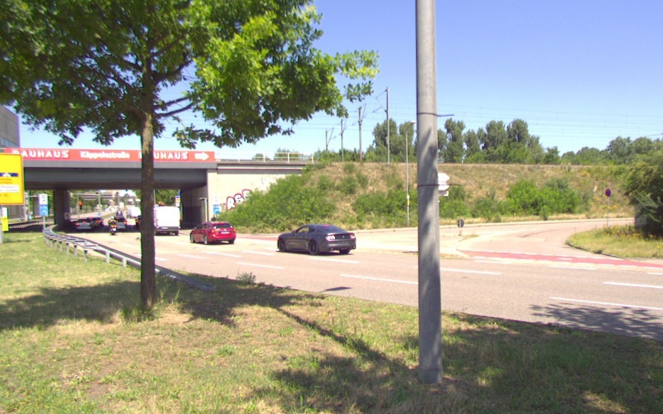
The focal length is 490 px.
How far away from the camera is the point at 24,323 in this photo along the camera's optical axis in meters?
7.01

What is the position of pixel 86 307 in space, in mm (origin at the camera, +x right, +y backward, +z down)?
(-4061, -8467, 1629)

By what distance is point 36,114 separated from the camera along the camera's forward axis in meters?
7.10

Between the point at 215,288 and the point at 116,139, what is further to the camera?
the point at 215,288

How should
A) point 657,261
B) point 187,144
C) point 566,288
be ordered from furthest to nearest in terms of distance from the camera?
1. point 657,261
2. point 566,288
3. point 187,144

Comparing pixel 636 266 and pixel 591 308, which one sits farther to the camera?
pixel 636 266

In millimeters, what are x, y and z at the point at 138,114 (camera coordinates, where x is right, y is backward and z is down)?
(-3121, -8277, -1448)

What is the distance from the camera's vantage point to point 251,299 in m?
8.87

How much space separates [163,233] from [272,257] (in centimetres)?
2464

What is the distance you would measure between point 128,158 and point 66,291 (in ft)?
136

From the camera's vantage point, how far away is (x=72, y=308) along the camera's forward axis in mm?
8476

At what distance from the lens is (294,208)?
43874 mm

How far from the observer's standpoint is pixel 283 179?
52.8 m

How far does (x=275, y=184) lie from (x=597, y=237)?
3260 cm

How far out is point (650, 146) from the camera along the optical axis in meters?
26.0

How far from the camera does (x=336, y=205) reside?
150 feet

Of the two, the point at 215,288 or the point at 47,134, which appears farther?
the point at 215,288

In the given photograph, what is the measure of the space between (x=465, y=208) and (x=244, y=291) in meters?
40.0

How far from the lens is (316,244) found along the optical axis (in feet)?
71.1

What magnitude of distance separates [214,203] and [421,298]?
140ft

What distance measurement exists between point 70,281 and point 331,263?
9.09m

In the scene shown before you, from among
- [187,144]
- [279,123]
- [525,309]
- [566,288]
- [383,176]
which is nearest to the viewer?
[187,144]

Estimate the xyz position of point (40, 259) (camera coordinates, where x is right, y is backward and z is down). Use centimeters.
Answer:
(-1172, -2076, 207)
